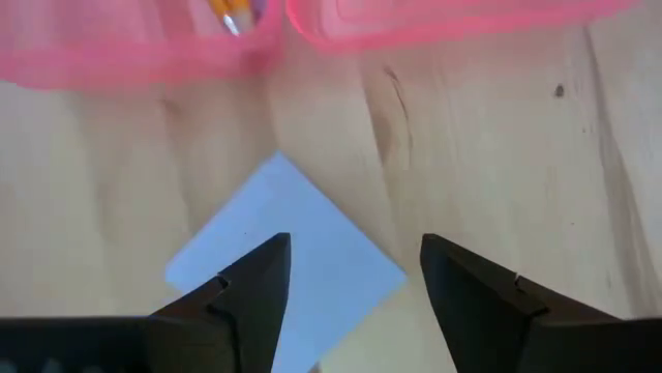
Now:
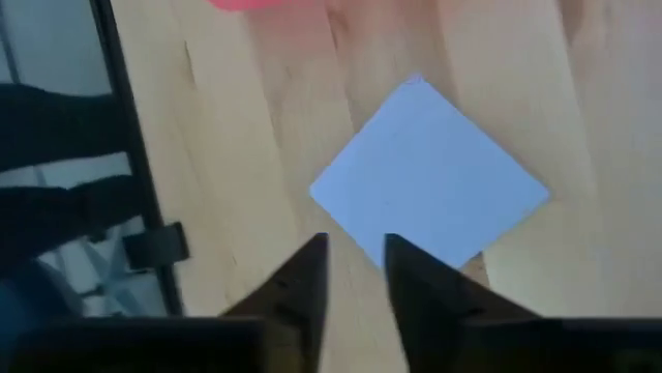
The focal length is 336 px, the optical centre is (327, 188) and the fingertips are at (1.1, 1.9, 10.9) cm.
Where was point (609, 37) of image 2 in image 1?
[411, 160]
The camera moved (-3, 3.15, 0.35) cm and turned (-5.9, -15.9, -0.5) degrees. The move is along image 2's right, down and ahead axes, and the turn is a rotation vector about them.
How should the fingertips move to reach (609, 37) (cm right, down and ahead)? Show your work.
Same point in image 1: (411, 160)
Lens distortion: small
Corrected for the turn = (411, 160) rotated by (5.9, 15.9, 0.5) degrees = (523, 120)
Shift in x = 523 - 609 = -86 px
Pixels from centre = 523 - 327 = 196 px
Depth = (focal length * move right - pixels from centre * move ahead) / shift = (336 * (-3) - 196 * 0.35) / (-86) = (-1008 - 68.6) / (-86) = -1076.6 / (-86) = 12.5 cm
Right of the camera = (x - centre x) * depth / focal length = (609 - 327) * 12.5 / 336 = 10.5 cm
Down from the camera = (y - centre y) * depth / focal length = (37 - 188) * 12.5 / 336 = -5.6 cm
From the fingertips = (right, down, depth) - fingertips = (10.5, -5.6, 12.5) - (1.1, 1.9, 10.9) = (9.4, -7.5, 1.6) cm
Between the fingers? no
